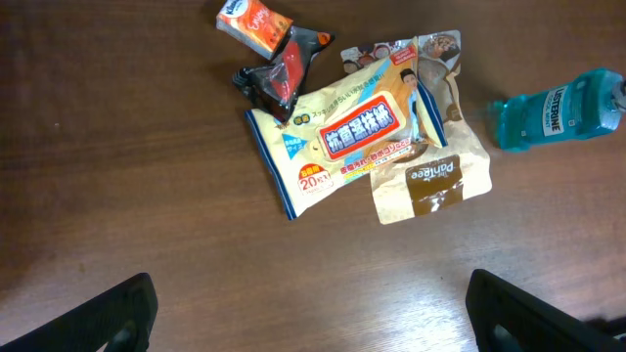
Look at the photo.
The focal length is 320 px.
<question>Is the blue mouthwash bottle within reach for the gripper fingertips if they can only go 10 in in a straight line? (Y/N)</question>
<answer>N</answer>
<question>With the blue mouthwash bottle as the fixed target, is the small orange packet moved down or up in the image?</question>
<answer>down</answer>
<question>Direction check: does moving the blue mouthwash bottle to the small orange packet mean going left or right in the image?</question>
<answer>left</answer>
